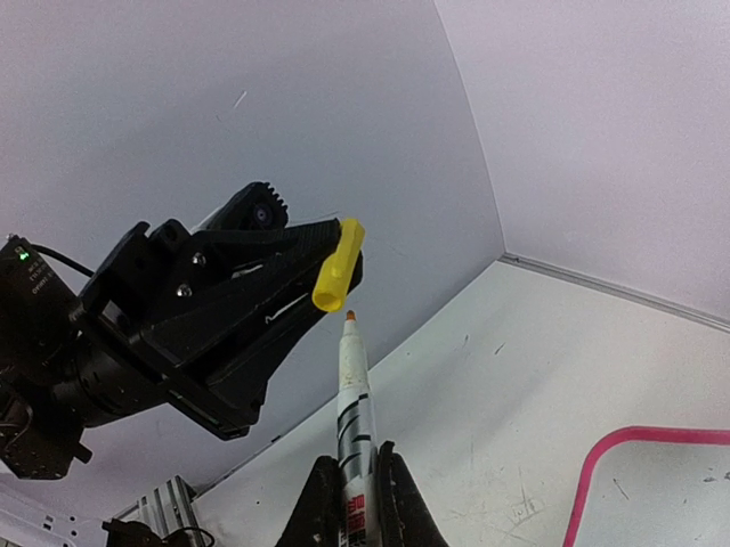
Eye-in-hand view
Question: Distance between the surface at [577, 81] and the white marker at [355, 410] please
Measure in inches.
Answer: 22.2

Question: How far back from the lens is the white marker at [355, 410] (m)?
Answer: 0.097

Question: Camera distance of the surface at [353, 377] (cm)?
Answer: 10.7

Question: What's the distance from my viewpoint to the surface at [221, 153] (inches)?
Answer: 18.3

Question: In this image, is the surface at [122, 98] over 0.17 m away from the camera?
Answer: Yes.

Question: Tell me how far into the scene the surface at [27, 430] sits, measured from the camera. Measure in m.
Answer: 0.159

